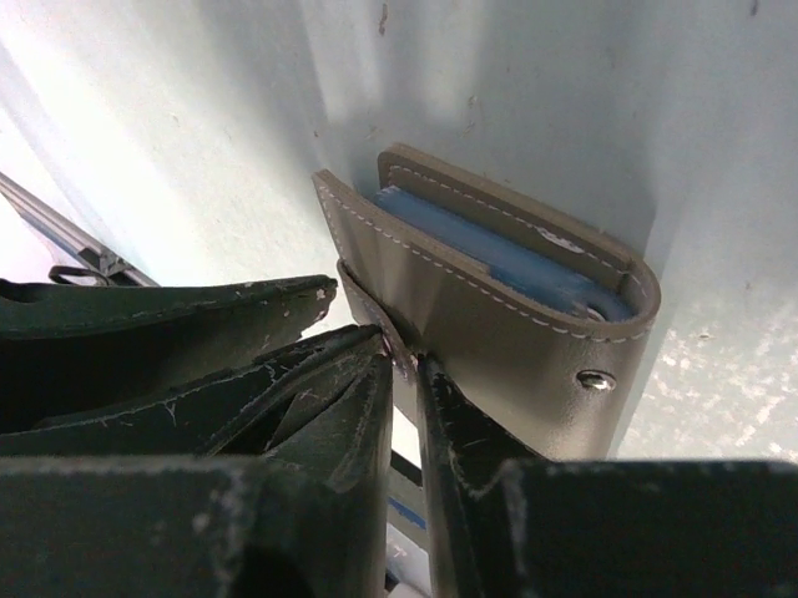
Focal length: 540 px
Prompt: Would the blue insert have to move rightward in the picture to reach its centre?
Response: no

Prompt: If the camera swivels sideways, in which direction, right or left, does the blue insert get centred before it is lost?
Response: right

